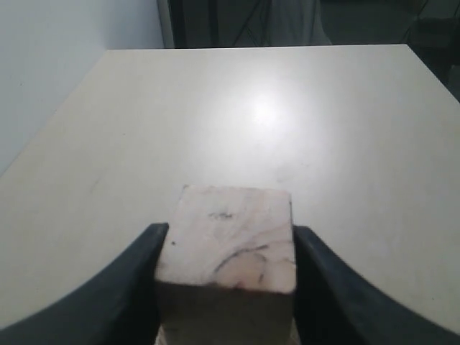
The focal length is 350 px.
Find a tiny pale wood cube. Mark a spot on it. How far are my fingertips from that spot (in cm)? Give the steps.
Where the fingertips would meet: pixel (233, 250), depth: about 12.0 cm
Tiny pale wood cube: pixel (226, 269), depth: about 9.6 cm
Ahead = object depth - fingertip depth = 9.6 - 12.0 = -2.4 cm
Right of the fingertips: about -0.2 cm
Down from the fingertips: about -0.1 cm
Straight-line distance = sqrt(ahead^2 + right^2 + down^2) = sqrt((-2.4)^2 + (-0.2)^2 + (-0.1)^2) = 2.4 cm
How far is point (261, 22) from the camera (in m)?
2.37
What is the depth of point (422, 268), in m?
0.36
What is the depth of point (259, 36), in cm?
242.7
